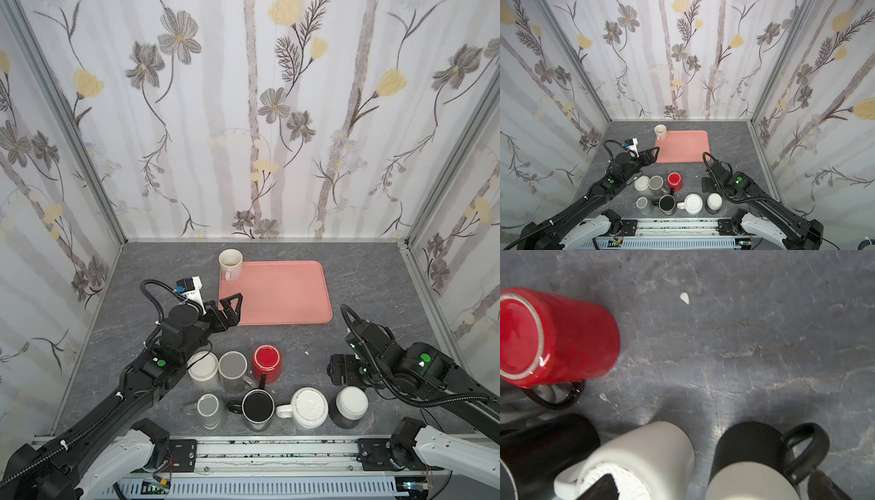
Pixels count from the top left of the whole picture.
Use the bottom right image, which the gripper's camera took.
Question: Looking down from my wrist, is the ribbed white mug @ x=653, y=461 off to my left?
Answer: yep

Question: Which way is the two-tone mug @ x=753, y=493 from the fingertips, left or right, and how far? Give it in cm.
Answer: Approximately 2.7 cm right.

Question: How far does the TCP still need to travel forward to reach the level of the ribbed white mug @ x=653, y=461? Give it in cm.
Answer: 6.0 cm more.

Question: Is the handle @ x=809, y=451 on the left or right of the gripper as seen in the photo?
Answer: Should be right.

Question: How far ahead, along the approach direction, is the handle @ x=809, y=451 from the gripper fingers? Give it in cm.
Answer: Roughly 5.2 cm ahead of the tips.

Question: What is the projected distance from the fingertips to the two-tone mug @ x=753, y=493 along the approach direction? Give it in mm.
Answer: That'd be 21 mm.

